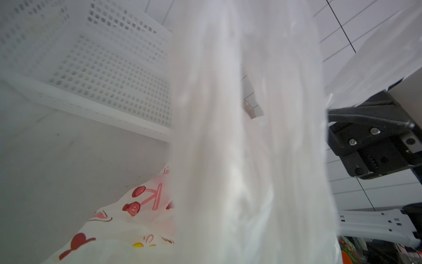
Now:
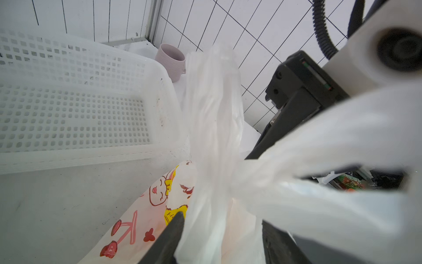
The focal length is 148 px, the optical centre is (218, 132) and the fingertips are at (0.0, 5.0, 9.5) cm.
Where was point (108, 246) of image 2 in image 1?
[130, 205]
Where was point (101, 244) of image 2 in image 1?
[123, 201]
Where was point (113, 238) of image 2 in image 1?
[135, 199]
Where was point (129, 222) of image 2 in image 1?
[154, 190]
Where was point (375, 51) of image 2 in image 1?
out of view
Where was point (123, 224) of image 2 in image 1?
[147, 190]
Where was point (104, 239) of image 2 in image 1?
[126, 198]
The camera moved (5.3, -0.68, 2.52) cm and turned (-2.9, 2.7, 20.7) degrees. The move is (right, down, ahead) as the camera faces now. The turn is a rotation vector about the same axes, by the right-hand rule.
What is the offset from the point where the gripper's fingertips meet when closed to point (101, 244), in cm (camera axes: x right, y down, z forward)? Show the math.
Match in image 1: (123, 201)
Lens distortion: small
Without the rotation = (123, 201) rotated by (2.9, -2.7, -20.7) degrees = (145, 224)
Parallax in x = 145 − 101 = 44 px
Pixels from centre = 145 − 218 = -73 px
Depth = (focal length × move right − pixels from centre × move ahead) ÷ parallax = (148 × 5.3 − (-73) × 2.52) ÷ 44 = (784.4 − (-183.96)) ÷ 44 = 968.36 ÷ 44 = 22.0 cm
Right of the camera ≈ -17.4 cm
Down from the camera ≈ 15.5 cm
From the fingertips = (right, down, depth) − fingertips = (-17.4, 15.5, 22.0) − (0.0, 5.0, 9.5) = (-17.4, 10.5, 12.5) cm
Would closing now pinch that exact spot? no
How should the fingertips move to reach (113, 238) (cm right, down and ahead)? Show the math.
Match in image 1: (135, 199)
Lens distortion: small
Without the rotation = (135, 199) rotated by (2.9, -2.7, -20.7) degrees = (156, 218)
Parallax in x = 156 − 113 = 43 px
Pixels from centre = 156 − 218 = -62 px
Depth = (focal length × move right − pixels from centre × move ahead) ÷ parallax = (148 × 5.3 − (-62) × 2.52) ÷ 43 = (784.4 − (-156.24)) ÷ 43 = 940.64 ÷ 43 = 21.9 cm
Right of the camera ≈ -15.6 cm
Down from the camera ≈ 14.6 cm
From the fingertips = (right, down, depth) − fingertips = (-15.6, 14.6, 21.9) − (0.0, 5.0, 9.5) = (-15.6, 9.6, 12.4) cm
Would closing now pinch that exact spot? no
